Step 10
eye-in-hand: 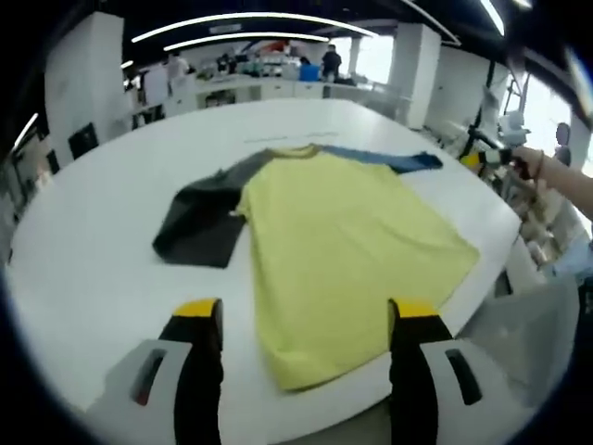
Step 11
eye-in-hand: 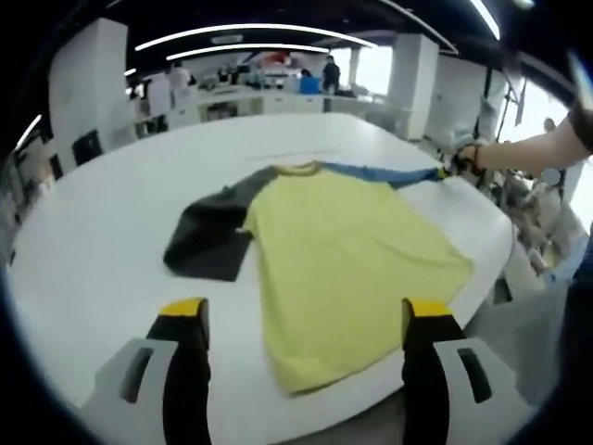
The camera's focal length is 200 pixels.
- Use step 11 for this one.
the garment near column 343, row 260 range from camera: 27.2 cm
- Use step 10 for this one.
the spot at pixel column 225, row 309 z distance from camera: 18.2 cm
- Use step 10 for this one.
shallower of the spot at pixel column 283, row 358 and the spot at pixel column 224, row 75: The spot at pixel column 283, row 358
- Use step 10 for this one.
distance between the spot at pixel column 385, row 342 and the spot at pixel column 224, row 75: 572.5 cm
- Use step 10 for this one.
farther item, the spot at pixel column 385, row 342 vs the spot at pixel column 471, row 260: The spot at pixel column 471, row 260
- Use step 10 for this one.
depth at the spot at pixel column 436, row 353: 5.0 cm
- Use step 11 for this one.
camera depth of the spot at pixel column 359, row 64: 417.3 cm
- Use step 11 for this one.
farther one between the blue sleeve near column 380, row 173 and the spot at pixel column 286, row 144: The spot at pixel column 286, row 144
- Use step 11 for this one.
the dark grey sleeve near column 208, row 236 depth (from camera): 26.9 cm
